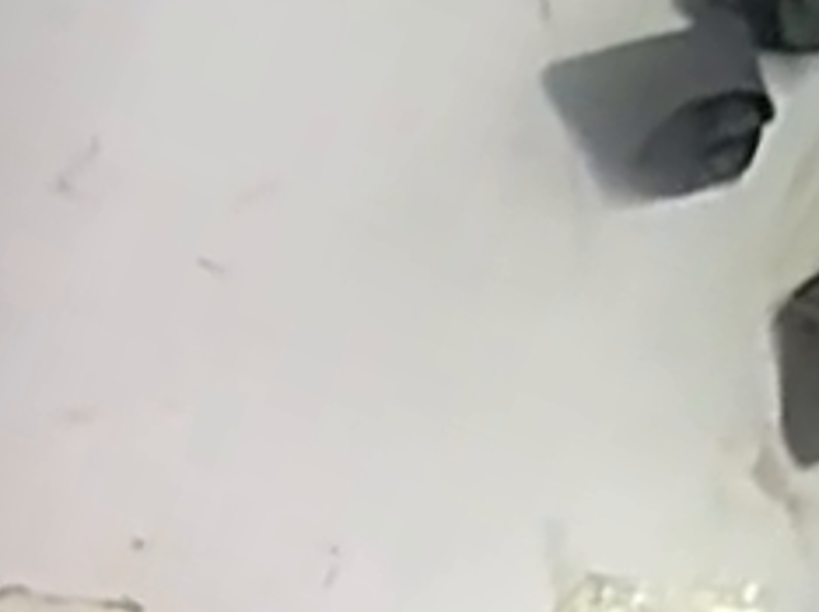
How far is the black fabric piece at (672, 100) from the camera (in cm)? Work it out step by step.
Edge pixels: (553, 113), (758, 55)
Real size ≈ 4.6 cm
Size in pixels = √((758 − 553)² + (113 − 55)²) = 213 px
Focal length ≈ 2280 px
Depth = focal length × real size / size in pixels = 2280 × 4.6 / 213 = 49.2 cm
